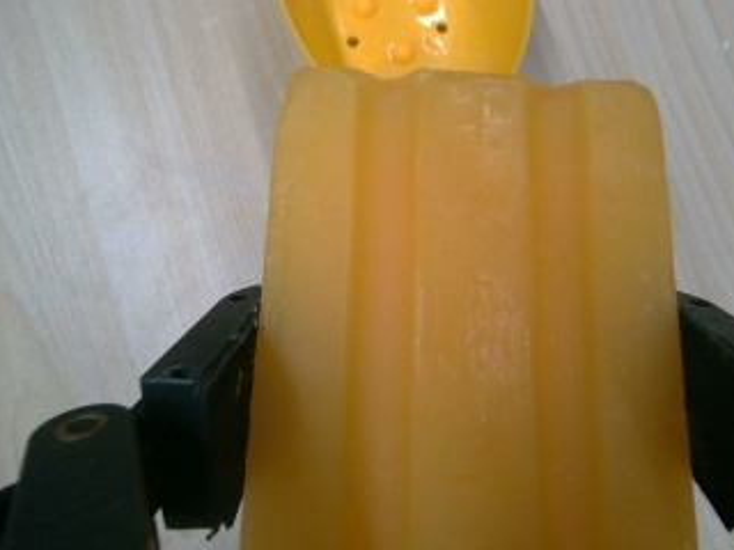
sensor-to-ribbed orange block at [464, 333] distance (m): 0.08
sensor-to-pixel [705, 262] distance (m): 0.19
sensor-to-pixel [719, 367] distance (m): 0.07
sensor-to-pixel [65, 63] distance (m): 0.20
